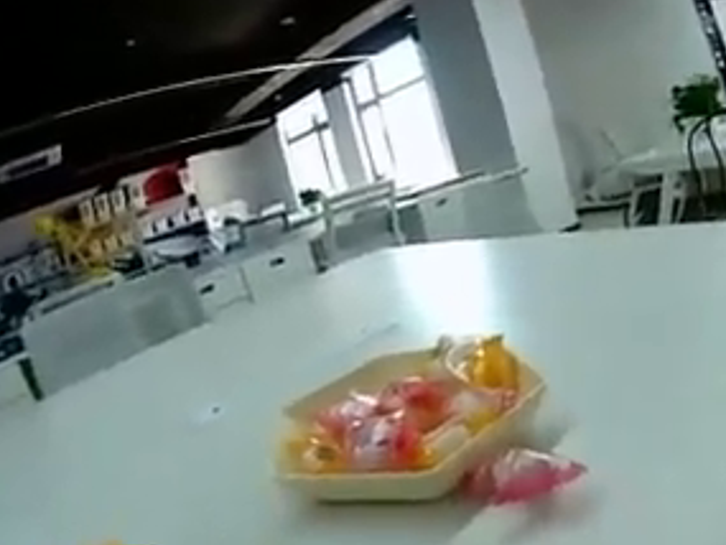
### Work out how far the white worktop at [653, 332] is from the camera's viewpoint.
Approx. 424 millimeters

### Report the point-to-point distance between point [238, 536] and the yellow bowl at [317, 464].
Approx. 77 millimeters

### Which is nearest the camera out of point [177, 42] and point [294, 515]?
Point [294, 515]

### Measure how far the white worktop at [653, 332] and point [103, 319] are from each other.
Approx. 1083 millimeters

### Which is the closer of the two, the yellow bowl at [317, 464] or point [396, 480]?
Point [396, 480]

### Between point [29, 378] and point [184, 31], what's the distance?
Approx. 3249 millimeters

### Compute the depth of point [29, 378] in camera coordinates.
Approx. 1893 millimeters

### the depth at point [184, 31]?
Approx. 4062 millimeters

